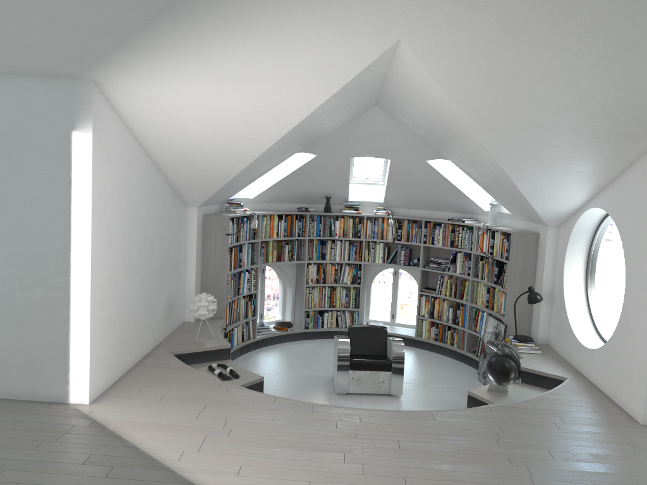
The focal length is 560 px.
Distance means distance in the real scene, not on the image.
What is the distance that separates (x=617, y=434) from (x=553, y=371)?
1.45 meters

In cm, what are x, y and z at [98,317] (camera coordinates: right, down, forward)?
(-187, 76, 465)

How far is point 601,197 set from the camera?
5710 mm

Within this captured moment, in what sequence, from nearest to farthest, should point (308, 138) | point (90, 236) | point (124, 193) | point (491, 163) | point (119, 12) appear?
point (119, 12) → point (90, 236) → point (124, 193) → point (491, 163) → point (308, 138)

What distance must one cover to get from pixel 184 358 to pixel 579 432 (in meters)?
3.90

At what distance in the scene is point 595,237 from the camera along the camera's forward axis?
21.0 ft

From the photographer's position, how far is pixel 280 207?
29.1 feet

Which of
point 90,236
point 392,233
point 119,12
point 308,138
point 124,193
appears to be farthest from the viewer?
point 392,233

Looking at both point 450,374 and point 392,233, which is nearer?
point 450,374

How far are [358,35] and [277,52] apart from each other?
0.59 metres

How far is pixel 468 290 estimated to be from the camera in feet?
27.0

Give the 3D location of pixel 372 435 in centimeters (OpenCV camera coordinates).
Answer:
(37, 160, 428)

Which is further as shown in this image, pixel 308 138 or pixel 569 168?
pixel 308 138

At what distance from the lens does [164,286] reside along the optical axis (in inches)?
249

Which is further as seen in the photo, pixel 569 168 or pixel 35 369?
pixel 569 168

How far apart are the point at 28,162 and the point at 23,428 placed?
79.3 inches

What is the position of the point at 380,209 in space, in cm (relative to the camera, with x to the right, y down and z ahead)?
(91, -25, 898)

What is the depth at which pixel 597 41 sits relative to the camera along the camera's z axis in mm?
3523

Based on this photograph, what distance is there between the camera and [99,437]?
4.04 meters

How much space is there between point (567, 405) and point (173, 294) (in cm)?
437

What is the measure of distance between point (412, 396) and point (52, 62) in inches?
209

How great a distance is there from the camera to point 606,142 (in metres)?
4.75

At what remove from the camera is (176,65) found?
13.4 feet
